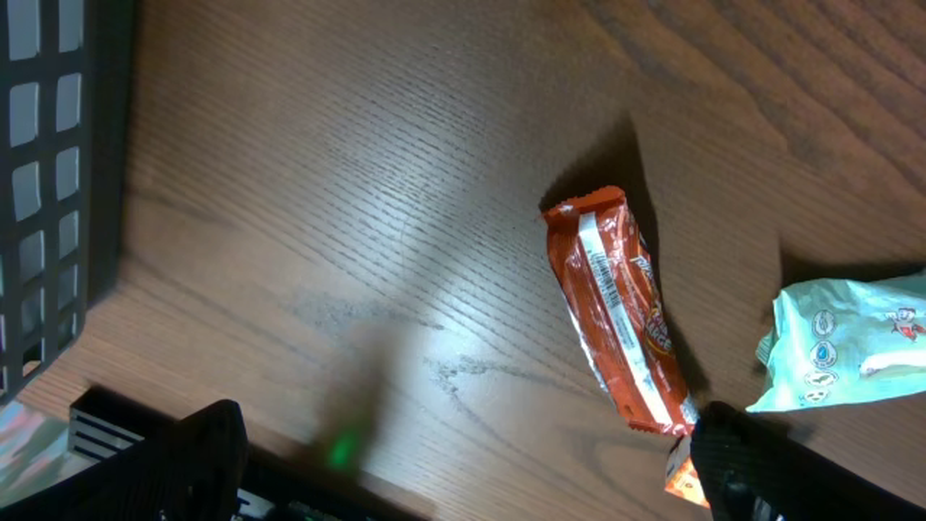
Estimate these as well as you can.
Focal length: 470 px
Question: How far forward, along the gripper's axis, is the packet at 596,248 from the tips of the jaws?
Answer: Close to 0.14 metres.

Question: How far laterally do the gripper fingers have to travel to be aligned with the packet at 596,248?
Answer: It comes to 0.07 metres to the right.

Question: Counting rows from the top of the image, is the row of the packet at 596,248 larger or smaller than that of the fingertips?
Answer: The row number is smaller for the packet at 596,248.

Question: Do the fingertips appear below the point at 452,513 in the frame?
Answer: No.

